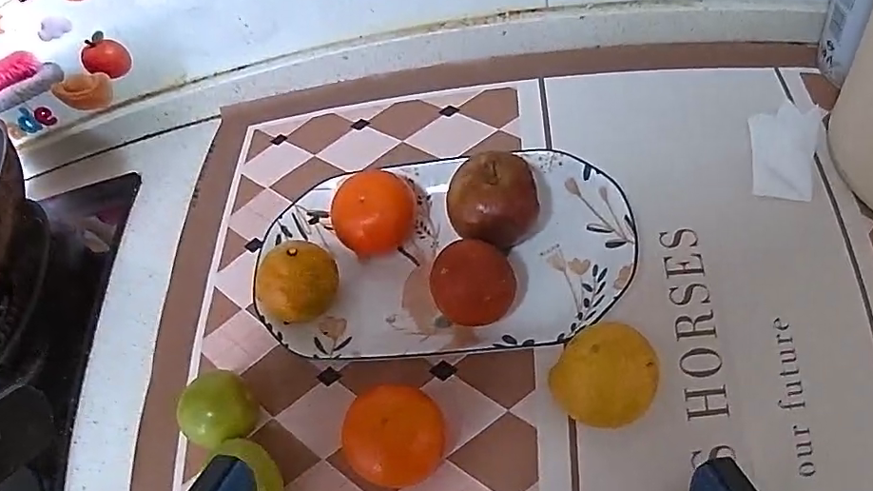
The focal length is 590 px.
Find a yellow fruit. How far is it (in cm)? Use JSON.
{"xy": [604, 378], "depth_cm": 31.4}
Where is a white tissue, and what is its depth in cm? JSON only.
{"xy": [784, 142], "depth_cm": 40.6}
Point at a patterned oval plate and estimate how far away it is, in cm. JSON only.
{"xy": [572, 266], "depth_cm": 40.3}
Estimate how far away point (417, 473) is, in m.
0.336
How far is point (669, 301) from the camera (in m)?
0.387
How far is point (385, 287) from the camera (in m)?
0.423
